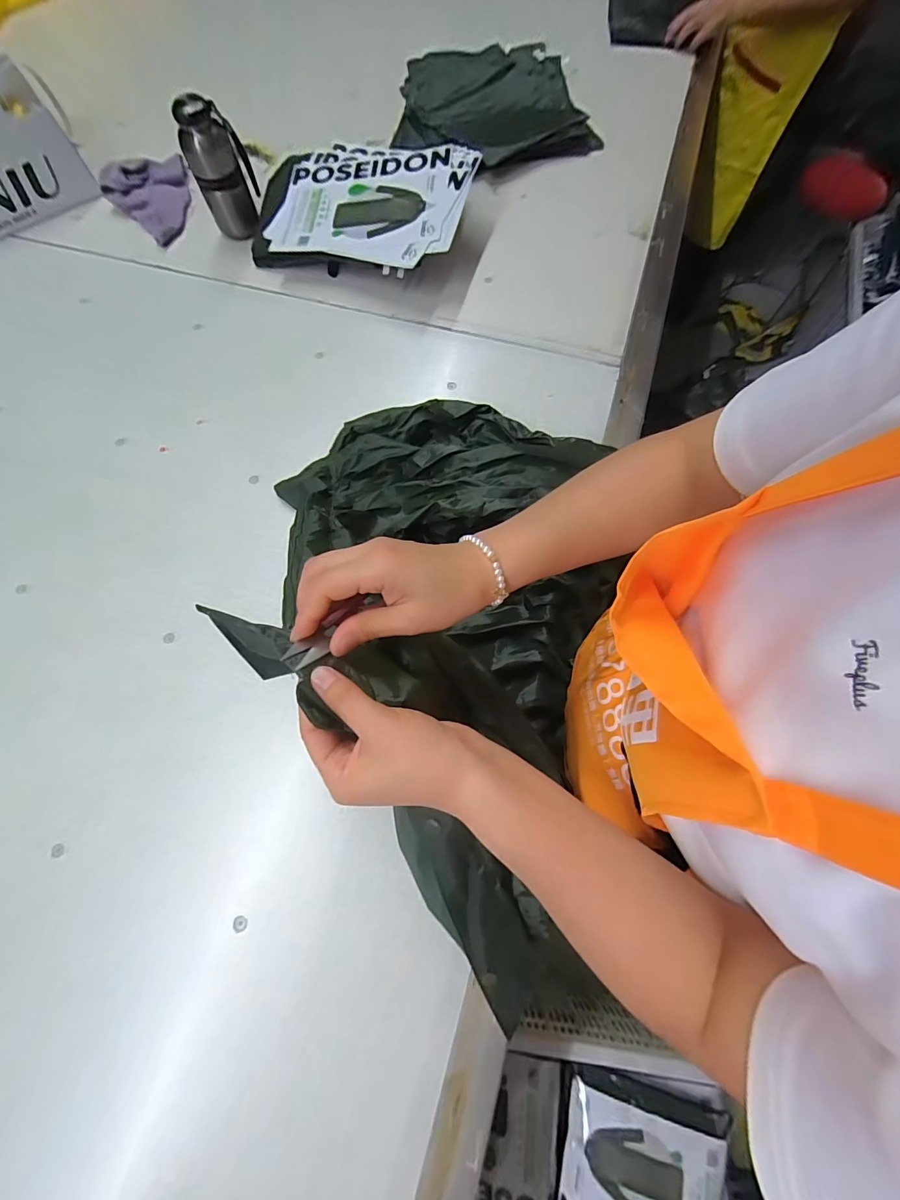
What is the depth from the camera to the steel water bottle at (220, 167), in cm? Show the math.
Opposite edges: (183, 93), (254, 235)
Real span across the line of sight ≈ 25.8 cm
Span in the image = sqrt((254 - 183)^2 + (235 - 93)^2) = 159 px
Focal length ≈ 430 px
Distance = focal length * real span / span in the image = 430 * 25.8 / 159 = 69.8 cm
